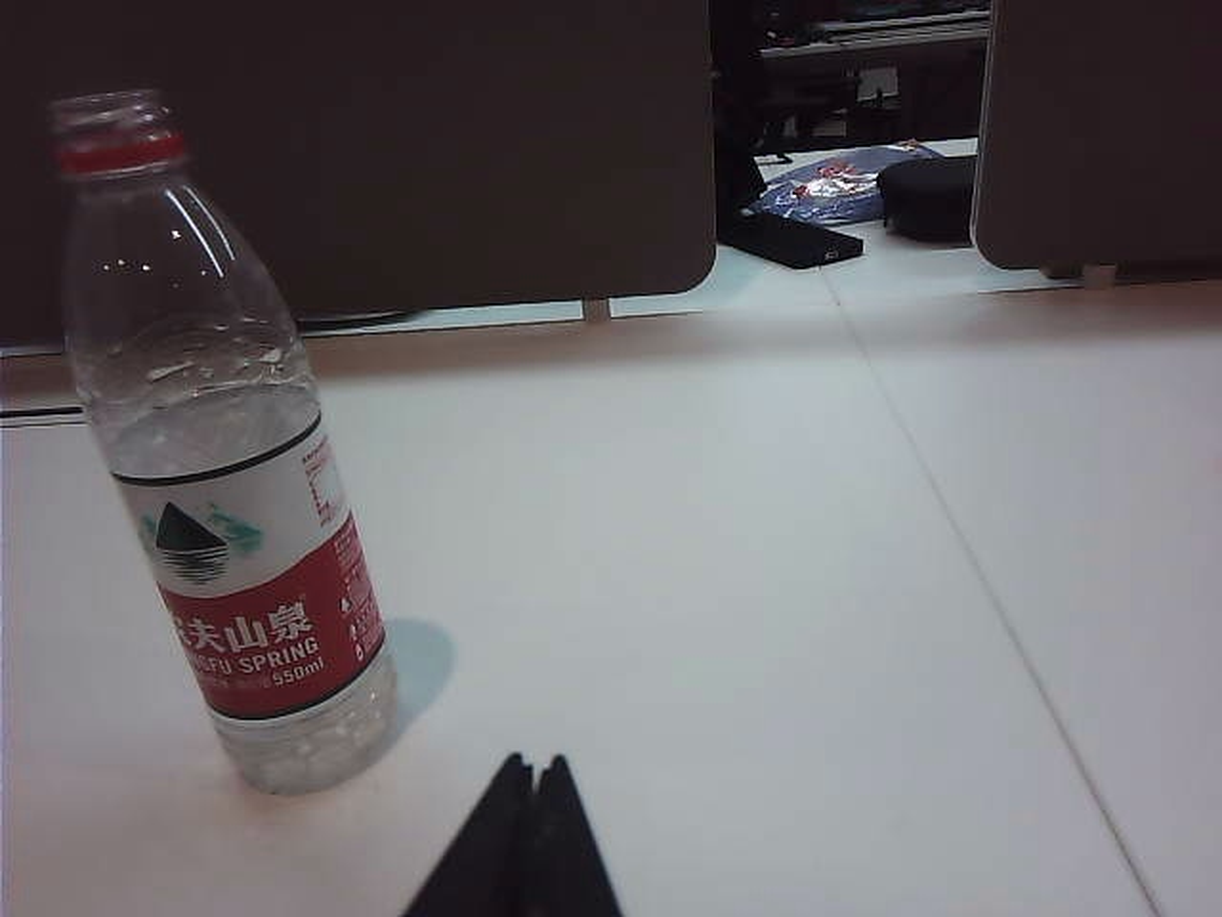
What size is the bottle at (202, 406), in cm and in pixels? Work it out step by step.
Actual size ≈ 22.4 cm
Endpoints: (91, 98), (339, 781)
Size in the image = sqrt((339 - 91)^2 + (781 - 98)^2) = 727 px
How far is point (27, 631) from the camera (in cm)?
40.5
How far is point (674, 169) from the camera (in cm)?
64.3
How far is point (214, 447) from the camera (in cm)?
24.3
